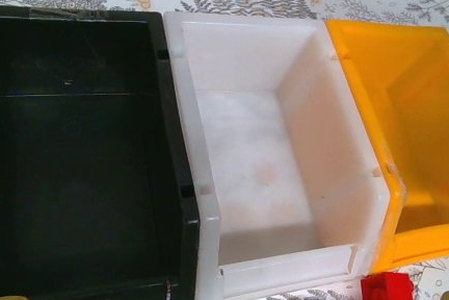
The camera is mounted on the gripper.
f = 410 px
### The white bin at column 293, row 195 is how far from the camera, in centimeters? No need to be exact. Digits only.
32

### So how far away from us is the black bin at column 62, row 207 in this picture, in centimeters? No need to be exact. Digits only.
26

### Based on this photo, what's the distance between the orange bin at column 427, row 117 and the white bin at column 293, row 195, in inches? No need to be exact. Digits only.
6

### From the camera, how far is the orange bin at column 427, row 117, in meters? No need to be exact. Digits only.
0.36

